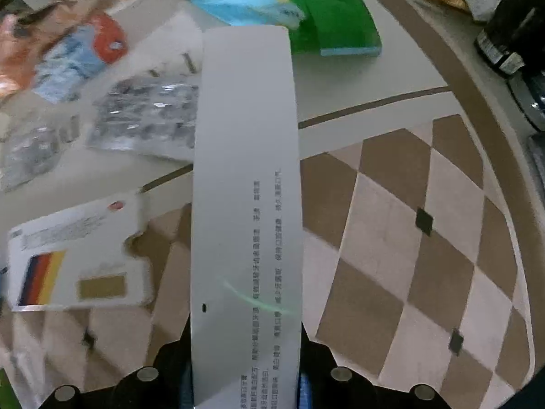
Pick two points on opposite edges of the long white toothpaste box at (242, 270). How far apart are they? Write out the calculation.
Physical span ≈ 3.5 cm
Edge pixels: (191, 270), (301, 272)
Span in the image = √((301 − 191)² + (272 − 270)²) = 110 px
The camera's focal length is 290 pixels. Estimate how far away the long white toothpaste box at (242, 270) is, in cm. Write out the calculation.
Distance = focal length × physical span ÷ span in the image = 290 × 3.5 ÷ 110 = 9.2 cm
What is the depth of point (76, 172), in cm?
19.4
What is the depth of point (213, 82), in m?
0.094
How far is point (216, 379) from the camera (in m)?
0.086
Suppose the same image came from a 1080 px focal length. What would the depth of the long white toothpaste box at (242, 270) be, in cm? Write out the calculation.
Distance = focal length × physical span ÷ span in the image = 1080 × 3.5 ÷ 110 = 34.4 cm
